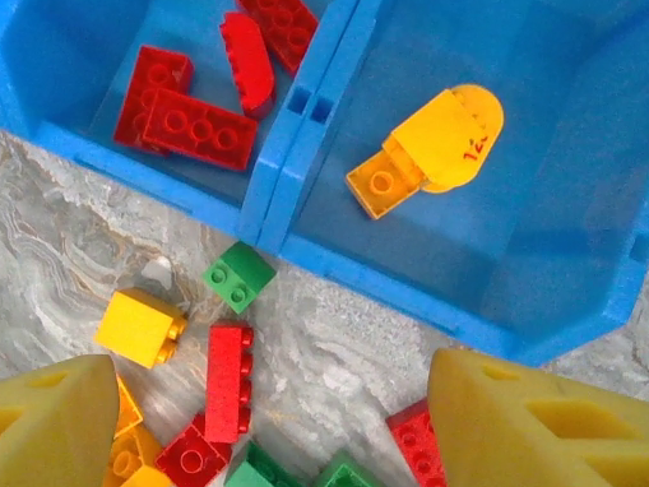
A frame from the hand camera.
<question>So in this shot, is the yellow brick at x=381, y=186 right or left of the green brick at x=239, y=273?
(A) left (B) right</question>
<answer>(B) right</answer>
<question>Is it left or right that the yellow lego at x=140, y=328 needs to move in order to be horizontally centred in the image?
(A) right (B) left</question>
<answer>(A) right</answer>
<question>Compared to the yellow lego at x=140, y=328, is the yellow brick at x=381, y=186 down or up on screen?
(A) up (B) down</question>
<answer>(A) up</answer>
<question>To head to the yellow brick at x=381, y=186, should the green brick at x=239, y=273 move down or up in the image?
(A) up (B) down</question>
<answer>(A) up</answer>
